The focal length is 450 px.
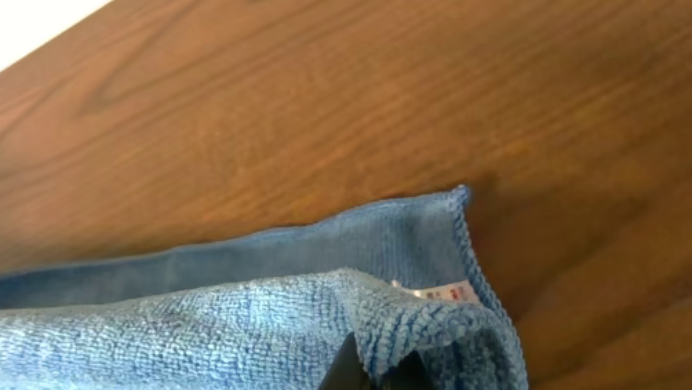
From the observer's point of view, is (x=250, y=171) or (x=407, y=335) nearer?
(x=407, y=335)

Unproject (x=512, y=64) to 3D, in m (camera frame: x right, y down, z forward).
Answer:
(0.067, -0.053, 0.176)

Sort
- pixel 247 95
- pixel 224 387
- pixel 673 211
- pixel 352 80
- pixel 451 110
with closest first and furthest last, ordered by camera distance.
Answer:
pixel 673 211
pixel 224 387
pixel 451 110
pixel 352 80
pixel 247 95

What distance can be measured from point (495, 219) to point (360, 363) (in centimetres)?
9.3

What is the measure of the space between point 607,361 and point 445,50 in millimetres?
136

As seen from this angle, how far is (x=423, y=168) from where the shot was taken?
6.83 inches

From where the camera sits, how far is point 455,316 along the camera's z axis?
92 millimetres

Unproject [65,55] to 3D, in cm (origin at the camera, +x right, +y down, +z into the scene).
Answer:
(-21.0, -10.5, 35.0)

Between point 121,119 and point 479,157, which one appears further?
point 121,119

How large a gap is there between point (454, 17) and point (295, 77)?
8.2 cm

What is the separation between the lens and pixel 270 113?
0.739 ft

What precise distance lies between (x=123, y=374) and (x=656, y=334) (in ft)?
0.568

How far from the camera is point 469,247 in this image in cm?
14.6

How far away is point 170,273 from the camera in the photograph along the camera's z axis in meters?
0.203

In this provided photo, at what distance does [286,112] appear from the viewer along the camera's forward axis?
221 mm

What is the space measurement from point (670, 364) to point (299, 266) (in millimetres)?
124

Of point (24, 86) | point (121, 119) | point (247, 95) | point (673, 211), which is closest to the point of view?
point (673, 211)

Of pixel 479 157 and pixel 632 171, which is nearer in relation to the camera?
pixel 632 171

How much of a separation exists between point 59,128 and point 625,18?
328mm

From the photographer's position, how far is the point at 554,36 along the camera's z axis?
173 millimetres

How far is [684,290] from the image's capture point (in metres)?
0.120

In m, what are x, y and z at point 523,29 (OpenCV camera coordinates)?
(0.074, -0.069, 0.181)

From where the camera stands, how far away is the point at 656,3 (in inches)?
6.30
